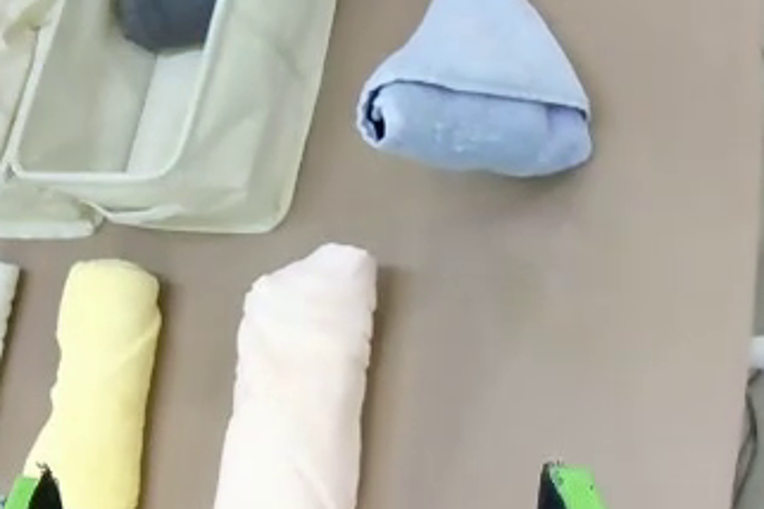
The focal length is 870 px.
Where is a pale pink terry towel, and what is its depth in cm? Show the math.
Location: (286, 500)
Opposite edges: (233, 403), (361, 421)
Apparent span = sqrt((361 - 233)**2 + (421 - 403)**2) = 129 px
Real span ~ 9.0 cm
Depth = focal length * real span / apparent span = 870 * 9.0 / 129 = 60.7 cm
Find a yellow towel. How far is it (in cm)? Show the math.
Location: (89, 443)
Opposite edges: (52, 391), (146, 402)
Apparent span = sqrt((146 - 52)**2 + (402 - 391)**2) = 95 px
Real span ~ 8.1 cm
Depth = focal length * real span / apparent span = 870 * 8.1 / 95 = 74.2 cm
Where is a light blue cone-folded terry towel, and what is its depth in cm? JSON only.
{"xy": [481, 91], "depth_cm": 51.0}
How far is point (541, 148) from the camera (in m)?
0.545
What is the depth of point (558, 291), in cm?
57.7
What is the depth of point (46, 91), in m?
0.762
